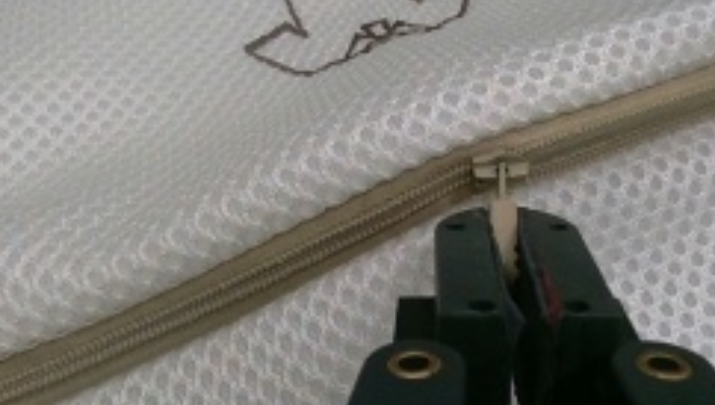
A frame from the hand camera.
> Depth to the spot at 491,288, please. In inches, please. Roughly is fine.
Its depth is about 3 inches.
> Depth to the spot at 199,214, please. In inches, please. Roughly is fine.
Its depth is about 4 inches.
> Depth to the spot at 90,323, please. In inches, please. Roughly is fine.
Its depth is about 5 inches.
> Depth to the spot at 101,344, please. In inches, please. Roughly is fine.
Its depth is about 5 inches.
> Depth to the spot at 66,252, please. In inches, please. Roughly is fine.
Its depth is about 5 inches.
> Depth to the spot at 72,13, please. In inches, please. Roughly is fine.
Its depth is about 8 inches.
